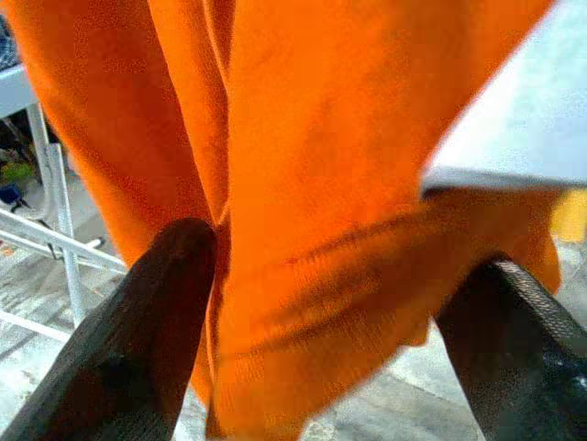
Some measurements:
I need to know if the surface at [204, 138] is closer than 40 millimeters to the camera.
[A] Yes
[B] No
[B]
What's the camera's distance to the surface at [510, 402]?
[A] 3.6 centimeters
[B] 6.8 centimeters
[B]
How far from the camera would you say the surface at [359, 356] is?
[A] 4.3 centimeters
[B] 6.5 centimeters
[B]
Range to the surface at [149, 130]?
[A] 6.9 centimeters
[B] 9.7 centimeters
[B]
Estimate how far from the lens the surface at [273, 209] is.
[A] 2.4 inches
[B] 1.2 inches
[A]
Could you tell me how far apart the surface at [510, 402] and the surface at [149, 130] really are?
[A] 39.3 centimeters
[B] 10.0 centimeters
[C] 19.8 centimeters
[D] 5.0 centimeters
[B]
